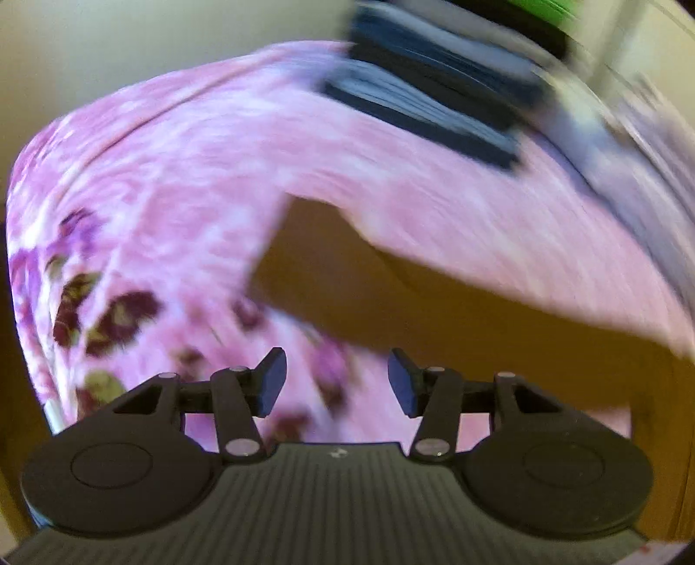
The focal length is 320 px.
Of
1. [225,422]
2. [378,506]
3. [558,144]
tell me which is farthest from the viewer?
[558,144]

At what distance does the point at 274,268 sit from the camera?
23.3 cm

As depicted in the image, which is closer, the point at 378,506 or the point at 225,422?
the point at 378,506

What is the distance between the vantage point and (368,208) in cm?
29.4

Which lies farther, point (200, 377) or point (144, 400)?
point (200, 377)

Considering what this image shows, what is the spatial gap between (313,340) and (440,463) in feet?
0.505

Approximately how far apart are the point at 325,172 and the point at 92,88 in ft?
3.777

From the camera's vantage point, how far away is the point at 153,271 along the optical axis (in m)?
0.210

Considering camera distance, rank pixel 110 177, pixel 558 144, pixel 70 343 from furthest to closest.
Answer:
pixel 558 144, pixel 110 177, pixel 70 343

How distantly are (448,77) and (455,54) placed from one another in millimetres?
35

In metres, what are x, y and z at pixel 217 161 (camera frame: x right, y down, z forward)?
(-0.114, -0.117, 0.290)

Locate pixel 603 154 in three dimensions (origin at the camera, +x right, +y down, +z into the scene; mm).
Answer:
(495, -234, 417)

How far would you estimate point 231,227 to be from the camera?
24.7 centimetres

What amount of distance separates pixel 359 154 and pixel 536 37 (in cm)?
30.9

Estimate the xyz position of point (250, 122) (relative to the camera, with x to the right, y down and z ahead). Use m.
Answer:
(-0.097, -0.183, 0.338)

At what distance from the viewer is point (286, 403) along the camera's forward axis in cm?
18.2

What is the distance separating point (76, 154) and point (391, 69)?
0.416 meters

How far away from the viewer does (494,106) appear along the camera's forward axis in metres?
0.368

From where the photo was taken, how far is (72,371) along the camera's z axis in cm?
15.5

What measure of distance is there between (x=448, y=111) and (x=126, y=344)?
461 mm

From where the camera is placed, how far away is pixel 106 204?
0.770 feet

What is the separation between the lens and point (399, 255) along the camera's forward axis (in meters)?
0.270

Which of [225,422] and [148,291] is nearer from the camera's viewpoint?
[225,422]
